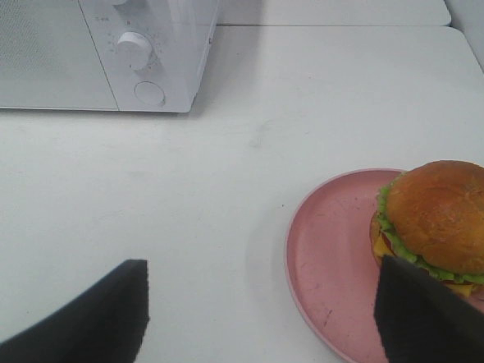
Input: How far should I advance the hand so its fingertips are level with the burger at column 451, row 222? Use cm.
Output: About 17.6 cm
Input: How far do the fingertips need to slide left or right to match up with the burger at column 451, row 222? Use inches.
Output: Right: 5.8 in
